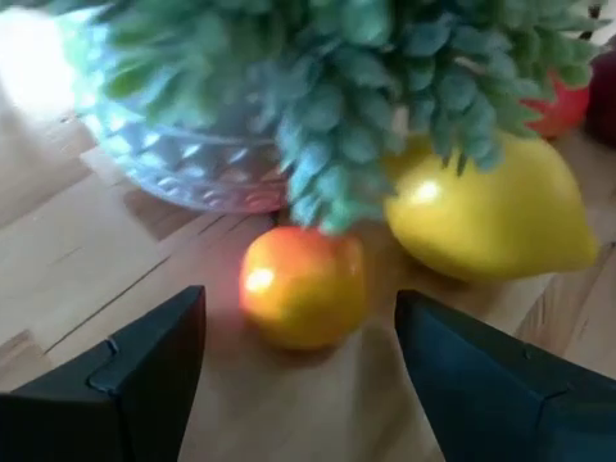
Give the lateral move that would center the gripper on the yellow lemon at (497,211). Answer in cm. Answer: right: 4.7 cm
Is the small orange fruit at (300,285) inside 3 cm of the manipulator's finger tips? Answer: yes
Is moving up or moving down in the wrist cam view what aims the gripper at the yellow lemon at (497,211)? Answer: up
